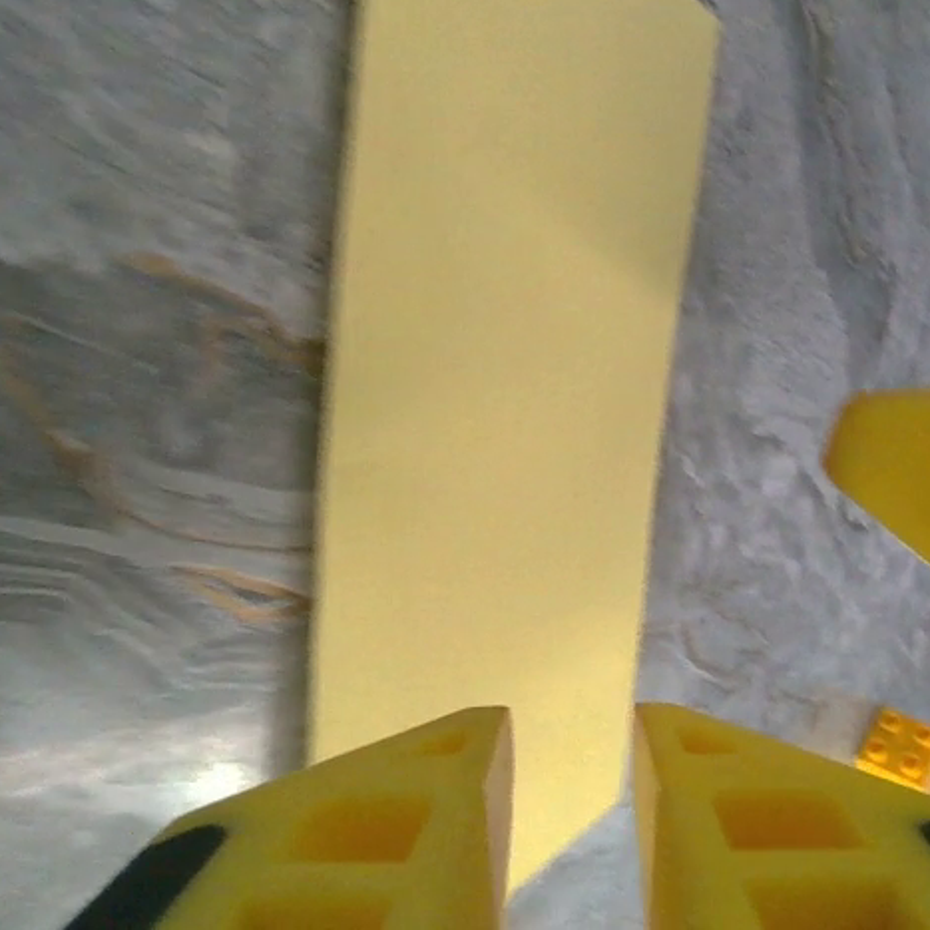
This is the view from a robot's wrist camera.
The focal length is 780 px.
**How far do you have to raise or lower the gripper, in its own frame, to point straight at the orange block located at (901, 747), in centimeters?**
Down by 21.3 centimeters

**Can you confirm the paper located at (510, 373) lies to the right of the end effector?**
No

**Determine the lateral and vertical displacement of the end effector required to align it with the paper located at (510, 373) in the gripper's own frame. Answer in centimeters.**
Left by 1.1 centimeters, then up by 2.0 centimeters

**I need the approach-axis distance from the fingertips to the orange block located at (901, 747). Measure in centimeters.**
About 20.5 centimeters

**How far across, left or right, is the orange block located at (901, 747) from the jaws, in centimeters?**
Right by 16.0 centimeters

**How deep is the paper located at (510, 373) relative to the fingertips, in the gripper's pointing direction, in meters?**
About 0.075 meters

